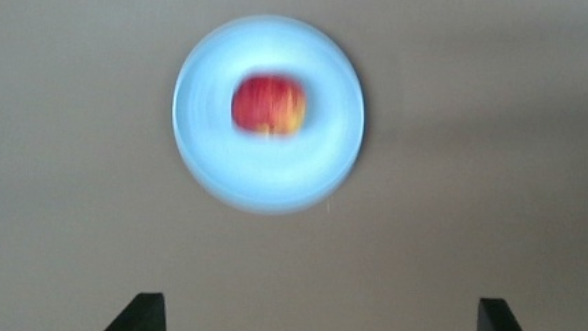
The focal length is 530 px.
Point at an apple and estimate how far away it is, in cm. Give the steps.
Pixel: (267, 106)
Endpoints: (231, 104), (305, 104)
Size in the image = 305 − 231 = 74 px
True size ≈ 7.0 cm
Distance = focal length × true size ÷ size in the image = 530 × 7.0 ÷ 74 = 50.1 cm
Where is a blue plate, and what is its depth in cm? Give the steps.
Pixel: (256, 171)
Endpoints: (268, 15), (268, 212)
Size in the image = 212 − 15 = 197 px
True size ≈ 20.9 cm
Distance = focal length × true size ÷ size in the image = 530 × 20.9 ÷ 197 = 56.2 cm
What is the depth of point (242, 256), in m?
0.610
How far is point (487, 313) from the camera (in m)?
0.141
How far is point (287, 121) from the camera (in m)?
0.502
